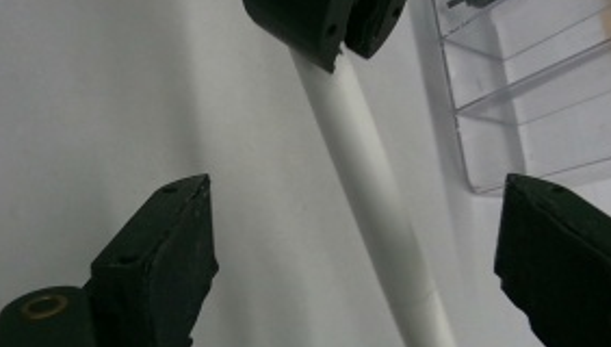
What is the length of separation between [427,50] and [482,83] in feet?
0.11

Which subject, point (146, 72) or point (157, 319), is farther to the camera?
point (146, 72)

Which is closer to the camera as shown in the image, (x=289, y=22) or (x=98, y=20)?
(x=289, y=22)

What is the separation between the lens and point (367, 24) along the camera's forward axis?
10.4 cm

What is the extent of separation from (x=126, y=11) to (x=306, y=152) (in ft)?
0.26

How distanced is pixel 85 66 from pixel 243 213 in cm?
6.6

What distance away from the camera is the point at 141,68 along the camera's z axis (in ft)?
0.50

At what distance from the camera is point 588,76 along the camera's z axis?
18.2 centimetres

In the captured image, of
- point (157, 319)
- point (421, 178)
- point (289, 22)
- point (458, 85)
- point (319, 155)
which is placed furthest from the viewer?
point (458, 85)

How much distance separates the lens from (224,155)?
0.16m

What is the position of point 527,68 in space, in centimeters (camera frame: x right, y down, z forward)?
(9.8, -4.6, 20.5)

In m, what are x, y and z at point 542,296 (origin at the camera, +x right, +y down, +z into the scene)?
(0.042, 0.022, 0.082)

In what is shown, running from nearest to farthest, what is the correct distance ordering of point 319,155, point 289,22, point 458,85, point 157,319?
1. point 157,319
2. point 289,22
3. point 319,155
4. point 458,85

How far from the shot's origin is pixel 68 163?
0.433 ft

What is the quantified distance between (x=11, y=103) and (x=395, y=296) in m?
0.11

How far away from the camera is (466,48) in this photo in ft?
0.76

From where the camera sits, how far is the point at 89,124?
13.8 cm

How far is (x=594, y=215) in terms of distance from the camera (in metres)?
0.08

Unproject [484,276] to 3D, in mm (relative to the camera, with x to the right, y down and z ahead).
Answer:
(85, 49, 220)

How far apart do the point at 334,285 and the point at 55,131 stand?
0.10m

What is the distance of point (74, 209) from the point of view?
0.426 feet
